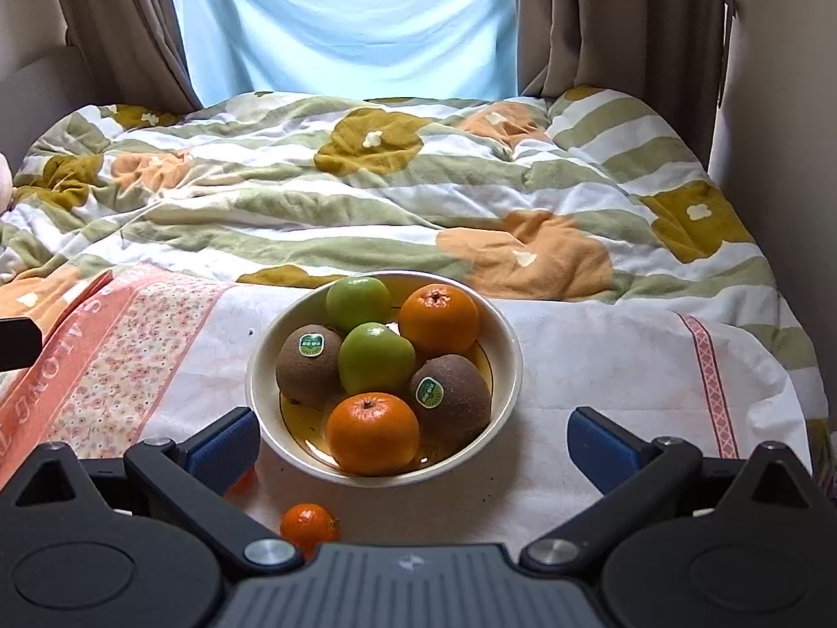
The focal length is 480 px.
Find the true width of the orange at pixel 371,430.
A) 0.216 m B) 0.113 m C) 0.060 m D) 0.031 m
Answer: C)
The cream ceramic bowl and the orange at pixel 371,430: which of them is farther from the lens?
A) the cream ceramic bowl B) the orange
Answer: A)
